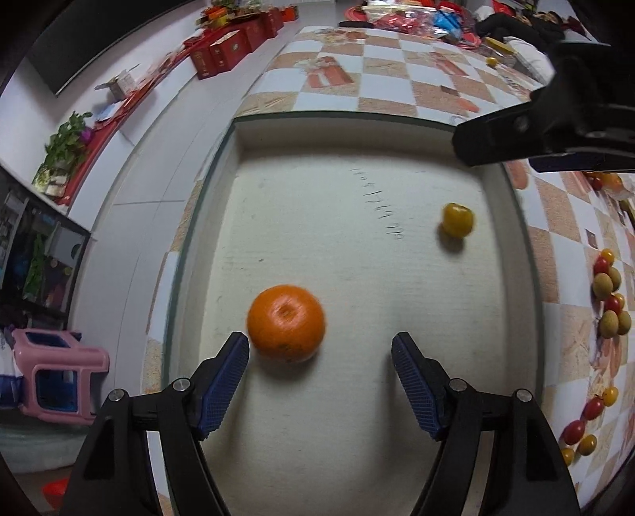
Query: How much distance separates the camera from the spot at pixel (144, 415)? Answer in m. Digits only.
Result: 0.057
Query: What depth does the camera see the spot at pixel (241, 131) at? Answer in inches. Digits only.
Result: 6.4
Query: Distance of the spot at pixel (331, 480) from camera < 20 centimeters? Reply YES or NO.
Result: YES
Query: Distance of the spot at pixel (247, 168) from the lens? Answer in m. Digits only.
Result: 0.177
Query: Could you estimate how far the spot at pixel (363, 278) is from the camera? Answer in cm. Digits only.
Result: 14.2
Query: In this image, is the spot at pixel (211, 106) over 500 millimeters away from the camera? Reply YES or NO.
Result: YES
